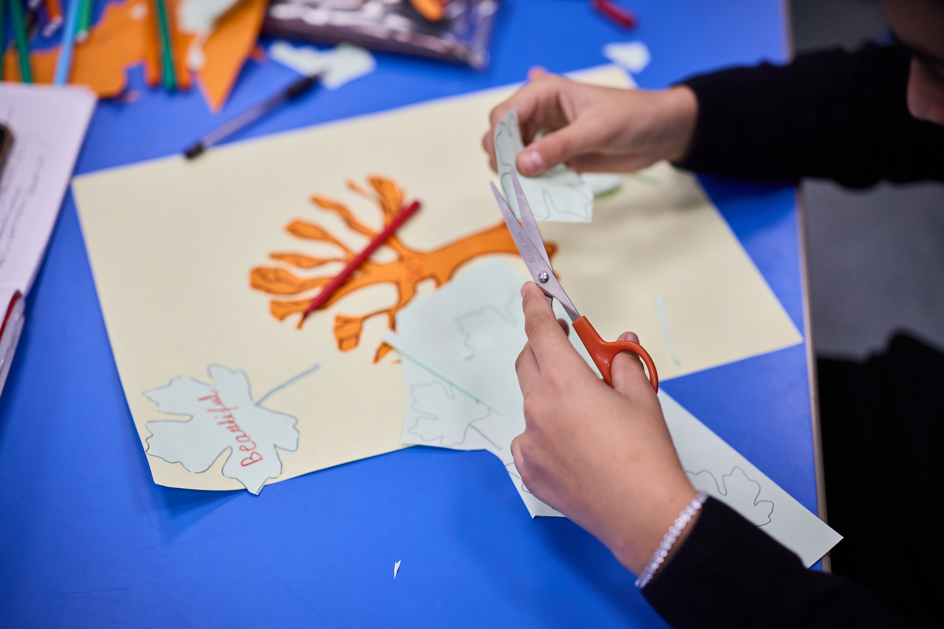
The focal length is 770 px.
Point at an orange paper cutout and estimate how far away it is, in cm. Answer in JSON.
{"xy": [371, 270], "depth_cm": 44.9}
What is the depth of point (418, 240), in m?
0.463
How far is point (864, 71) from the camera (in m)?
0.486
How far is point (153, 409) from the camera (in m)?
0.389
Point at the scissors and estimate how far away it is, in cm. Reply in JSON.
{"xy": [557, 291], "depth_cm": 37.7}
